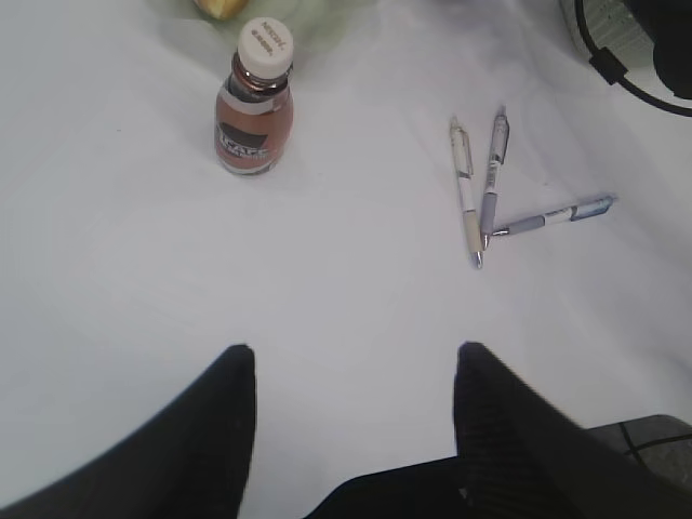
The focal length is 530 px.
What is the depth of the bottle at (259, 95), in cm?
36.8
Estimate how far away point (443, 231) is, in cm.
49.4
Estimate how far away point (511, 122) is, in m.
0.537
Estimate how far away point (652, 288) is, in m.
0.536
